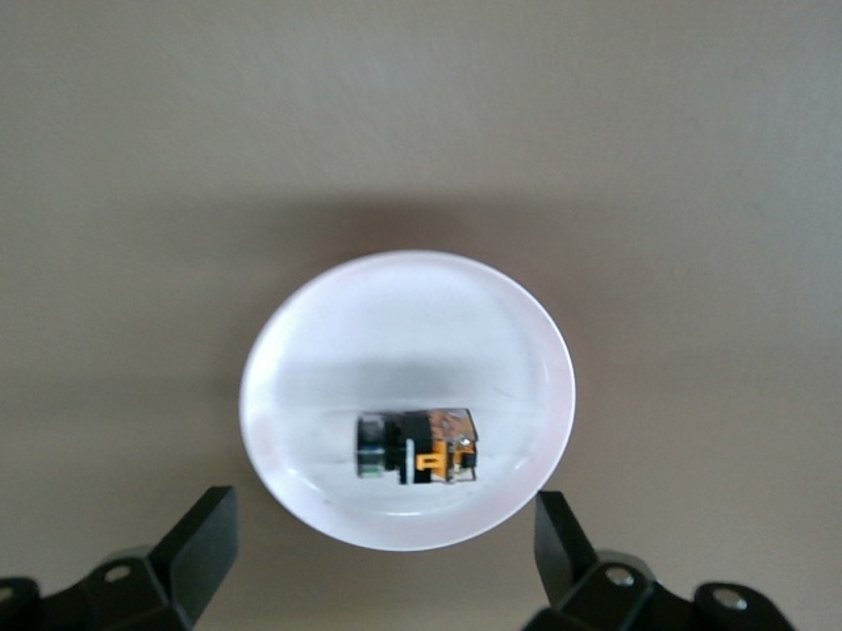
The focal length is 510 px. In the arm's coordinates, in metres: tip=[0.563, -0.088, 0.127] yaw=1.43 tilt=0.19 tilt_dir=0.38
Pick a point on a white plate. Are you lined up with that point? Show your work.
White plate: pixel (396, 331)
Going straight down, the gripper lands at: (380, 361)
Error right in the image ≈ 0.010 m
Error up in the image ≈ 0.018 m
Image right, in the arm's axes = (cos(yaw), sin(yaw)) = (cos(1.43), sin(1.43)) = (0.140, 0.990)
Image up, in the arm's axes = (-sin(yaw), cos(yaw)) = (-0.990, 0.140)
Move = error right × image right + error up × image up = 0.010 × (0.140, 0.990) + 0.018 × (-0.990, 0.140) = (-0.016, 0.012) m
Target = tip + move = (0.563, -0.088) + (-0.016, 0.012) = (0.547, -0.076) m
Distance to move = √((-0.016)² + 0.012²) = 0.02000 m
Lined up (within 0.02 m)? 0.02000 ≥ 0.02, so no
